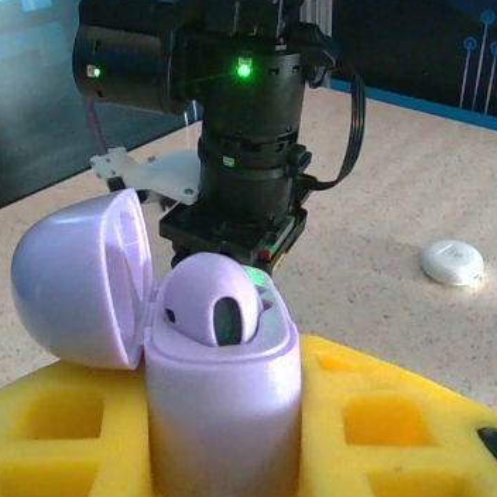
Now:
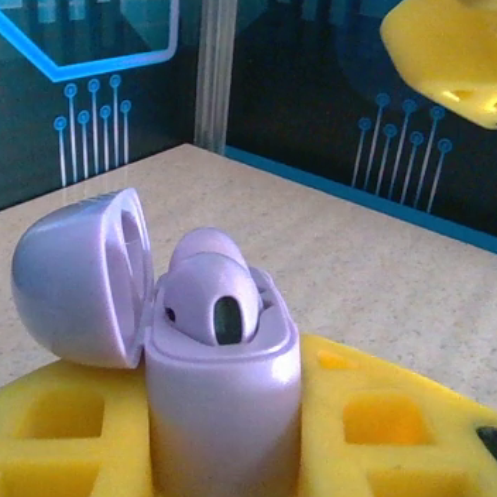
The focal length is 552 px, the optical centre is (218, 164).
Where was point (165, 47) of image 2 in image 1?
out of view
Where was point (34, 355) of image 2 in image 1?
hidden
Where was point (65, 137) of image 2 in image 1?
hidden
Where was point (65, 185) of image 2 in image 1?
[188, 124]
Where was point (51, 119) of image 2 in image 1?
hidden
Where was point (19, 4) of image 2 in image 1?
out of view
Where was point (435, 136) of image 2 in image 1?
out of view
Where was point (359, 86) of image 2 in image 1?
[463, 6]
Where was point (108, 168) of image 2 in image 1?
hidden
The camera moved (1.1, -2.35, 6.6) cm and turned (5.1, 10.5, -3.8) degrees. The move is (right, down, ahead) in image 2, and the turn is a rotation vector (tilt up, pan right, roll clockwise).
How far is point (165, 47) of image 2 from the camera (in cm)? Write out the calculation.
Same point in image 1: out of view, so can't triangulate
Depth by eye ≈ 79.7 cm
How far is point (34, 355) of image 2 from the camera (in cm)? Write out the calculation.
Same point in image 1: hidden, so can't triangulate
Depth by eye ≈ 44.6 cm
